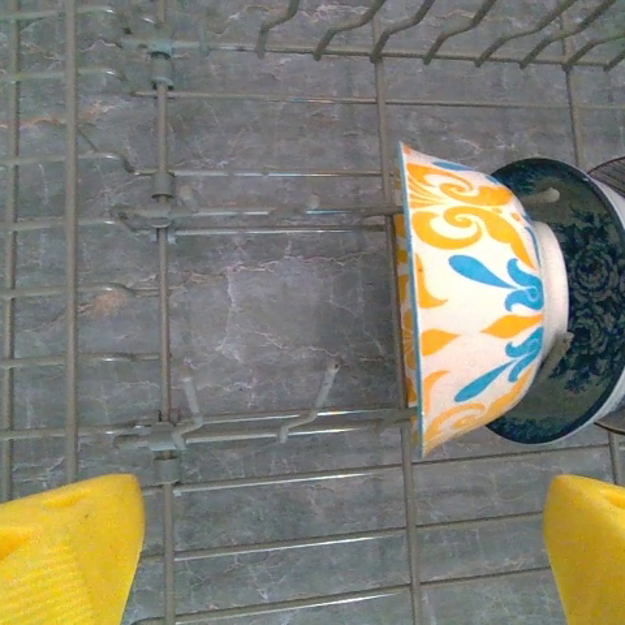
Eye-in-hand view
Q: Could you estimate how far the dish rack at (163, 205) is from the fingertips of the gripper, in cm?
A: 20.6
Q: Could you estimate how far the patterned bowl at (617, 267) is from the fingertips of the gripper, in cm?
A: 12.4
